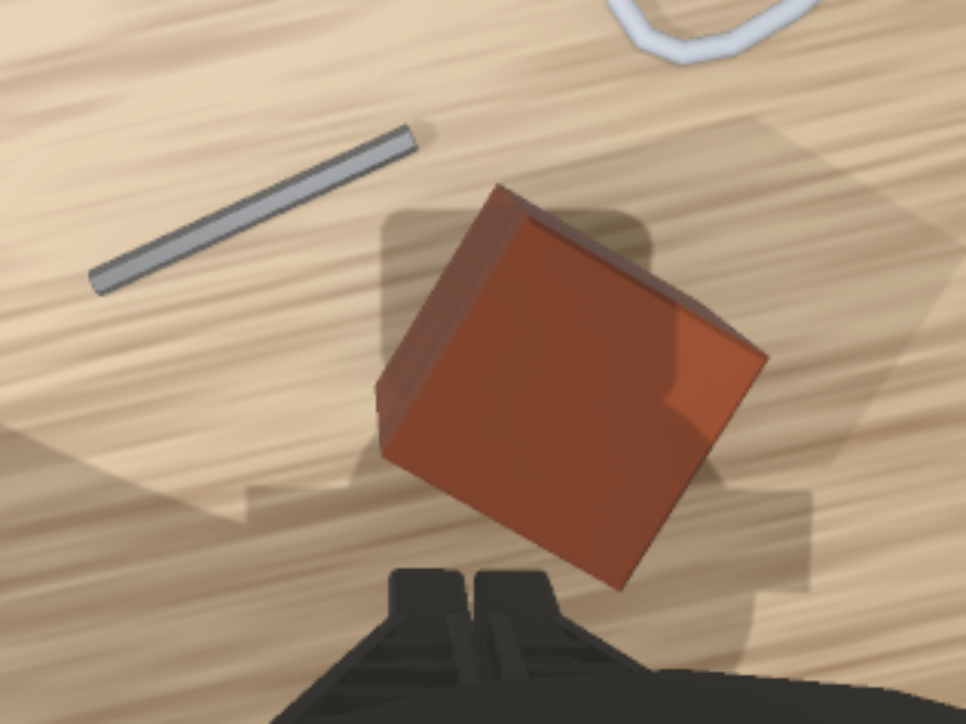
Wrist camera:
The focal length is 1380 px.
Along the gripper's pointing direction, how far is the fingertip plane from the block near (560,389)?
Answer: 11.7 cm.
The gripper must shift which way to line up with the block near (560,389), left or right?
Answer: Right.
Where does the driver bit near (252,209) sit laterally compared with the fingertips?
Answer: Left by 3.8 cm.
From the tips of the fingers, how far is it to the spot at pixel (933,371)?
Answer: 21.3 cm.
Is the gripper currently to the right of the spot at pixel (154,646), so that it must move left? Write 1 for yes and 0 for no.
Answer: 1
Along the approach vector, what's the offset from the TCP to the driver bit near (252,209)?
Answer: 16.3 cm.
